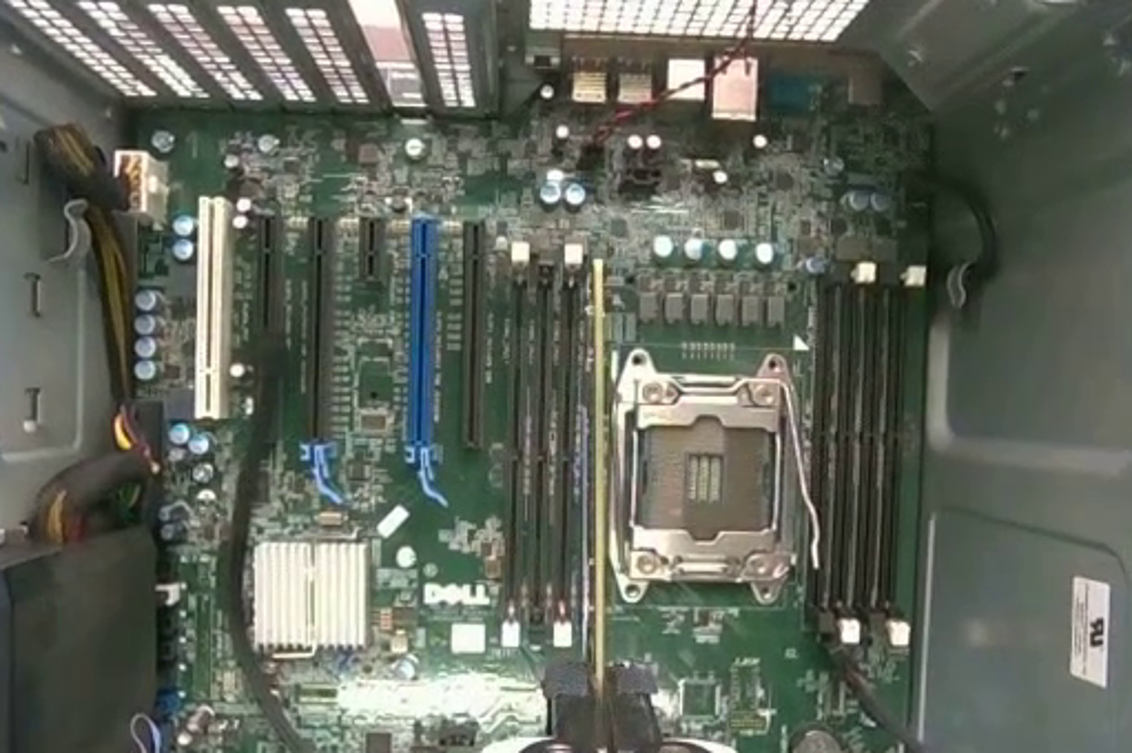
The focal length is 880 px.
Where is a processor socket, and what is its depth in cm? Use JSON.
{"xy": [703, 457], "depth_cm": 35.7}
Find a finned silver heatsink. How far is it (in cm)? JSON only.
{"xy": [311, 585], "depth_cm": 35.1}
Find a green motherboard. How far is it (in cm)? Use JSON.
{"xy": [424, 556], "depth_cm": 35.8}
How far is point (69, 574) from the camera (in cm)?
26.9
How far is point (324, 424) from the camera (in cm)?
35.2
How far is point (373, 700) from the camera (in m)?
0.358
